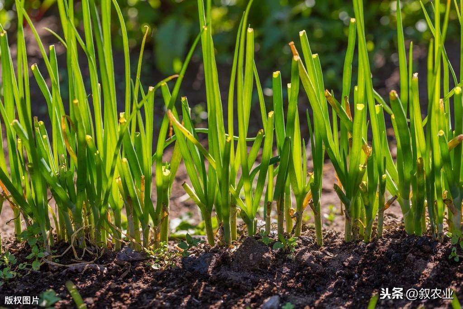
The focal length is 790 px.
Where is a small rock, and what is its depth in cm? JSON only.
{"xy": [252, 255], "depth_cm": 105.4}
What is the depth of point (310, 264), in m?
1.047
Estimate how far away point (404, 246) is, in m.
1.057
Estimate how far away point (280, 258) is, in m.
1.071
